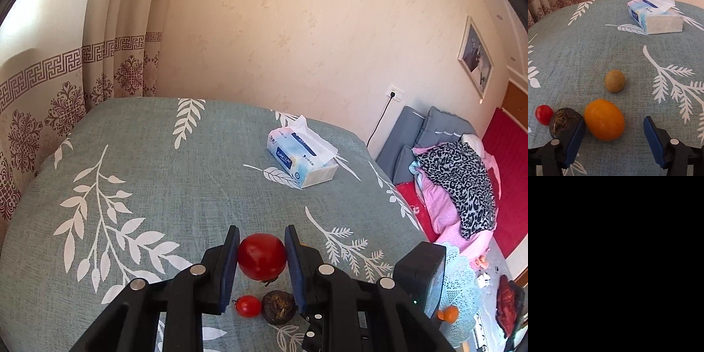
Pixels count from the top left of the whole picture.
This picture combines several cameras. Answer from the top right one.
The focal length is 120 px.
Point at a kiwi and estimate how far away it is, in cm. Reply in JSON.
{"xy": [615, 81], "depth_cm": 13.8}
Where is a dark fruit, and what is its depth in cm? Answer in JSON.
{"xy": [563, 122], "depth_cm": 11.3}
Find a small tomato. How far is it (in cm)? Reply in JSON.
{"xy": [543, 115], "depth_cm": 12.3}
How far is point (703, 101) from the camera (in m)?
0.123
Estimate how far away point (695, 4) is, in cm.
64.2
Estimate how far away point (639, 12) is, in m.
0.203
